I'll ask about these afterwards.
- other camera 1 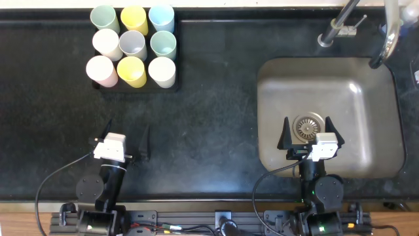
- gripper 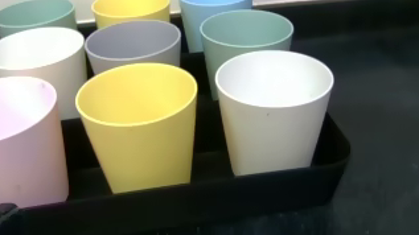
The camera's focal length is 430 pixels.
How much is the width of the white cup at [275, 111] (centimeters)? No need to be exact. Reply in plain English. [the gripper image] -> I'd say 7cm.
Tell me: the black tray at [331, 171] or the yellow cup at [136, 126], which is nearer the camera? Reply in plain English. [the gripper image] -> The yellow cup is closer.
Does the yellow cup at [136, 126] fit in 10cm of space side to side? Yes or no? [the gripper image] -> yes
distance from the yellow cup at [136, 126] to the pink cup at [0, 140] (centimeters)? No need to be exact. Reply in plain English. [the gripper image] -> Roughly 7cm.
